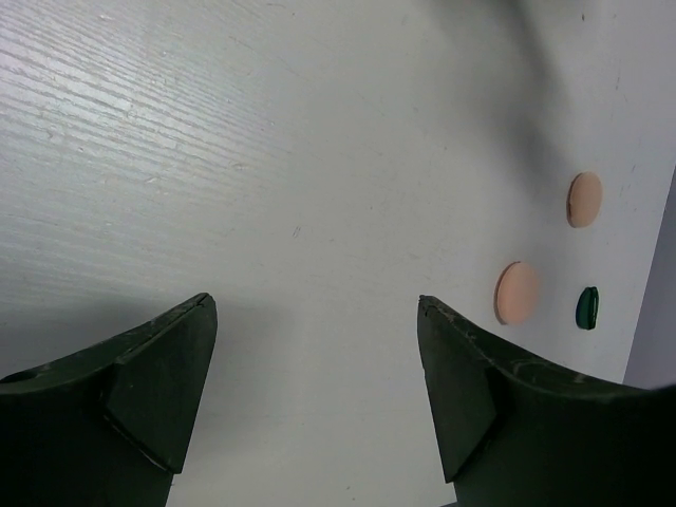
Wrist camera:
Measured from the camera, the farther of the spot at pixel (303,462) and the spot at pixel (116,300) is the spot at pixel (303,462).
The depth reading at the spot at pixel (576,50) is thirty-nine centimetres.
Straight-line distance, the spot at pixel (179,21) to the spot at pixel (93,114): six centimetres.
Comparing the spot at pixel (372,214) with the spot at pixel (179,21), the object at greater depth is the spot at pixel (372,214).
